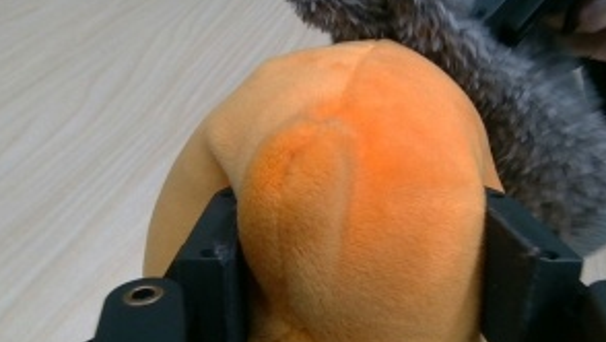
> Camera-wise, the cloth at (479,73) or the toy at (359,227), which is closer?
the toy
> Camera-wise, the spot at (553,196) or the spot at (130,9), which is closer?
the spot at (553,196)
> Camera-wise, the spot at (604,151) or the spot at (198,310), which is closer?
the spot at (198,310)
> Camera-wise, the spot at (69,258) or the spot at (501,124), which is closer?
the spot at (501,124)
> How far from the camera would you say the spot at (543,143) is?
roughly 13.3 cm
